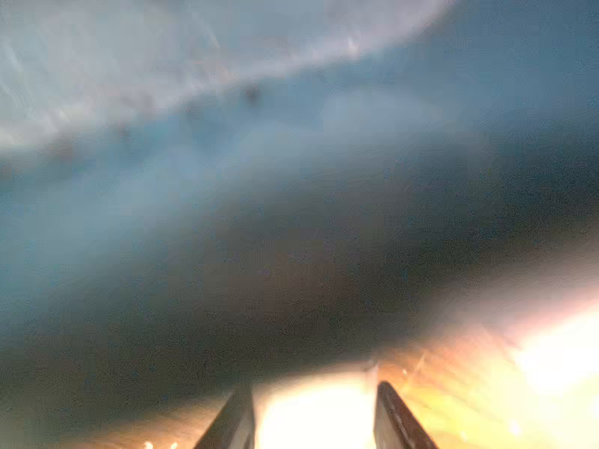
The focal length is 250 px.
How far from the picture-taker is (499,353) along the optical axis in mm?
109

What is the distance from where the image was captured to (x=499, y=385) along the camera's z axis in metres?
0.118

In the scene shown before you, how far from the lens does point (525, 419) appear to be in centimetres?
13.2

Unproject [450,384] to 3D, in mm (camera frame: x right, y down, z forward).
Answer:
(72, 72, 114)

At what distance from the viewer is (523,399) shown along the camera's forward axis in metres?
0.125

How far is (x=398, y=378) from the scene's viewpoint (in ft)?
0.353

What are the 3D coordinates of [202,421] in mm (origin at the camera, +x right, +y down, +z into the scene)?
(-39, 75, 101)

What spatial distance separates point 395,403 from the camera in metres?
0.074

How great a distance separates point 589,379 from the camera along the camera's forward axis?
0.124m

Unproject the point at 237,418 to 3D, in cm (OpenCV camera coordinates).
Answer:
(-1.8, 5.3, 7.2)

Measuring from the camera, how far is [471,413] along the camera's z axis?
0.125 meters

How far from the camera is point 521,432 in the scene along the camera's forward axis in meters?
0.137
